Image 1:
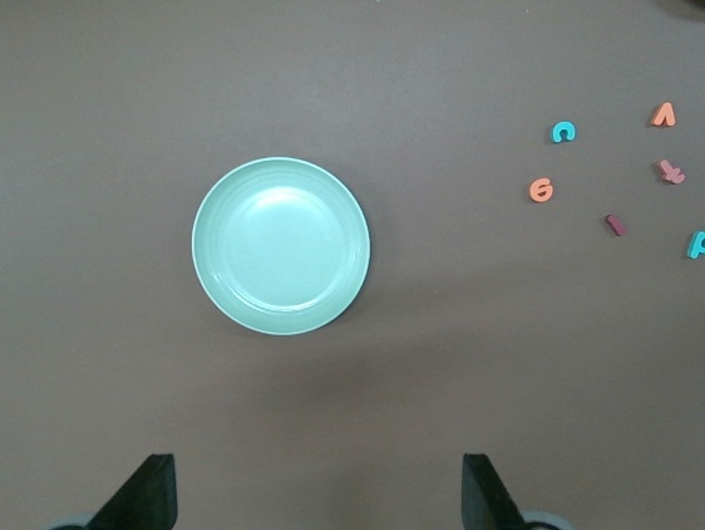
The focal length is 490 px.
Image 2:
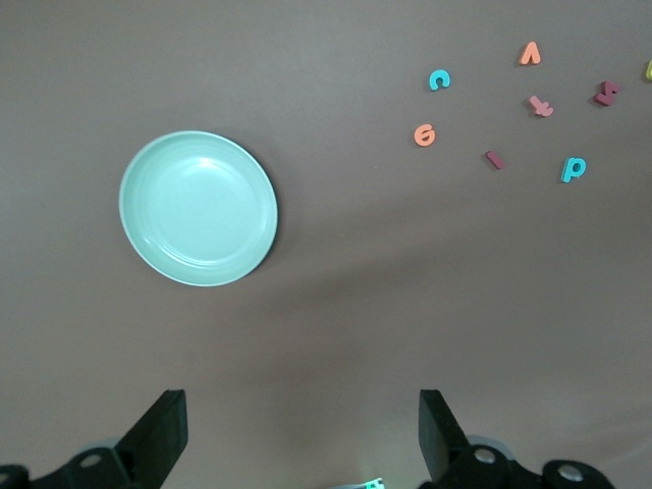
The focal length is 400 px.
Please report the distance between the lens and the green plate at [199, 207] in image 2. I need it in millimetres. ~512 mm
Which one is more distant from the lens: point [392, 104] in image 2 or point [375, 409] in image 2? point [375, 409] in image 2
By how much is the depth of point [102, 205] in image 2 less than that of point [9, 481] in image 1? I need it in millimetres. 93 mm
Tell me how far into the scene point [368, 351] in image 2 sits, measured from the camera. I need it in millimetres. ~575 mm
